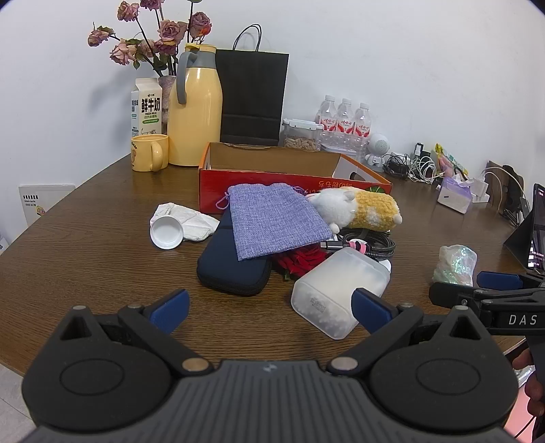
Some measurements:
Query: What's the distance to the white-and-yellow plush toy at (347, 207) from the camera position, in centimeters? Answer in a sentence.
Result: From where the picture was taken, the white-and-yellow plush toy at (347, 207) is about 29.5 cm away.
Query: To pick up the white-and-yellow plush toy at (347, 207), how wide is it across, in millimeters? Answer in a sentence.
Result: The estimated width of the white-and-yellow plush toy at (347, 207) is 56 mm.
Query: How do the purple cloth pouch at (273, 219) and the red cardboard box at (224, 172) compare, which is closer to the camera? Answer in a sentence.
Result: Checking the purple cloth pouch at (273, 219) against the red cardboard box at (224, 172), the one with less depth is the purple cloth pouch.
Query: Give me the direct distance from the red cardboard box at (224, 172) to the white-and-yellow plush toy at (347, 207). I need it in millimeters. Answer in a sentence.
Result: Taking depth into account, the red cardboard box at (224, 172) and the white-and-yellow plush toy at (347, 207) are 174 mm apart.
